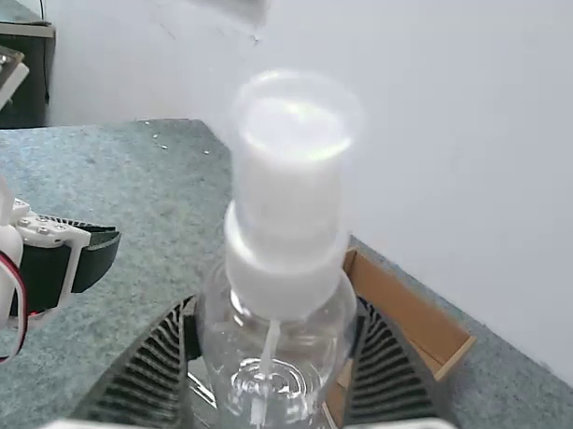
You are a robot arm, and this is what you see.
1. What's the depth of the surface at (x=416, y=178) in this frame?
50.9 centimeters
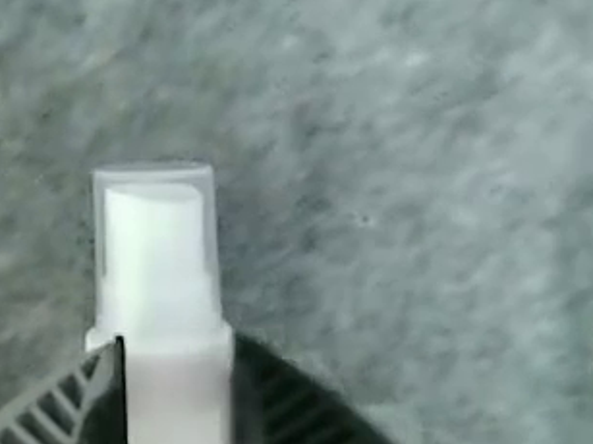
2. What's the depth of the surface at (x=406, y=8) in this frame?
11.8 centimeters
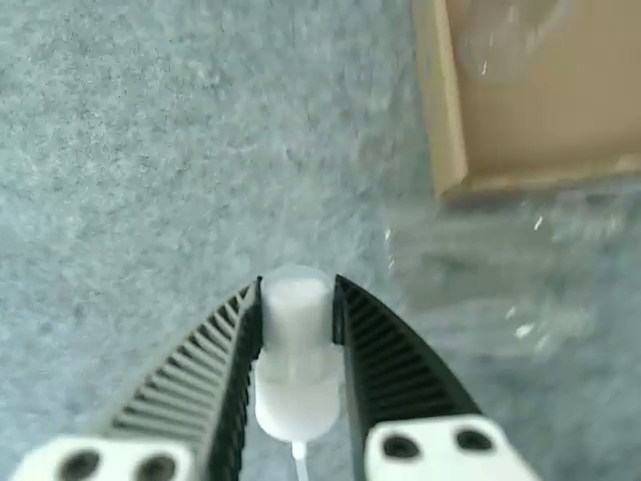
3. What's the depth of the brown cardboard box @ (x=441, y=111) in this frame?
20.3 centimeters
